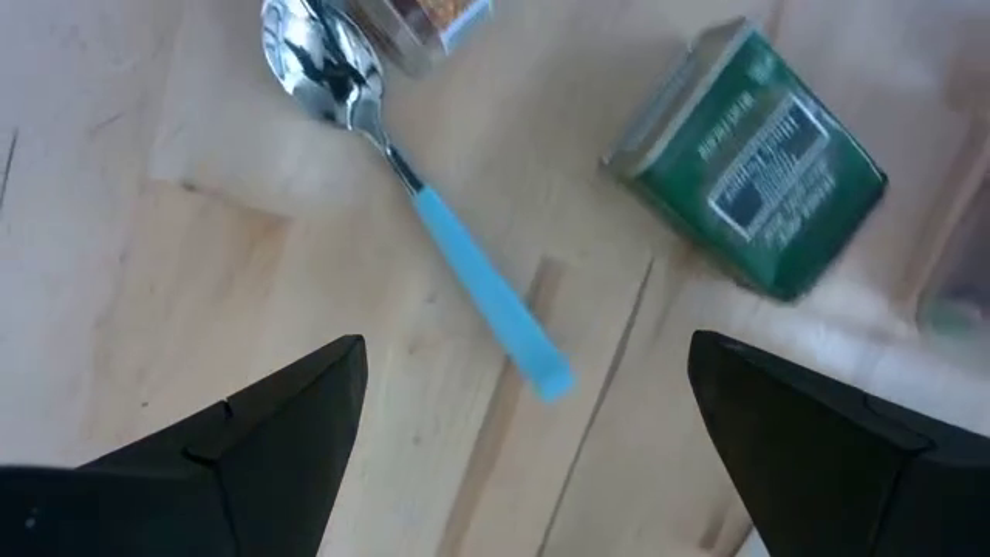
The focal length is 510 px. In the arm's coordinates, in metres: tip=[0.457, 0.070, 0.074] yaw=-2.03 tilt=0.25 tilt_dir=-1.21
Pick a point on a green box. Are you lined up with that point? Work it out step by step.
Green box: at (749, 155)
Spot straight below the gripper: (490, 296)
Gap right in the image ~ 0.080 m
Gap up in the image ~ 0.047 m
Image right, in the arm's axes = (cos(yaw), sin(yaw)) = (cos(-2.03), sin(-2.03)) = (-0.443, -0.896)
Image up, in the arm's axes = (-sin(yaw), cos(yaw)) = (0.896, -0.443)
Move = gap right * image right + gap up * image up = 0.080 * (-0.443, -0.896) + 0.047 * (0.896, -0.443) = (0.007, -0.093) m
Goal = tip + move = (0.457, 0.070) + (0.007, -0.093) = (0.464, -0.023) m
Length of the move = sqrt(0.007**2 + (-0.093)**2) = 0.093 m
Lined up (within 0.02 m)? 0.093 >= 0.02, so no
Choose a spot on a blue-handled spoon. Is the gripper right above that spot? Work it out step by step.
Blue-handled spoon: at (449, 254)
Spot straight below the gripper: (490, 296)
Gap right in the image ~ -0.014 m
Gap up in the image ~ 0.014 m
Image right, in the arm's axes = (cos(yaw), sin(yaw)) = (cos(-2.03), sin(-2.03)) = (-0.443, -0.896)
Image up, in the arm's axes = (-sin(yaw), cos(yaw)) = (0.896, -0.443)
Move = gap right * image right + gap up * image up = -0.014 * (-0.443, -0.896) + 0.014 * (0.896, -0.443) = (0.019, 0.006) m
Goal = tip + move = (0.457, 0.070) + (0.019, 0.006) = (0.476, 0.076) m
Length of the move = sqrt(0.019**2 + 0.006**2) = 0.01992 m
Lined up (within 0.02 m)? 0.01992 < 0.02, so yes
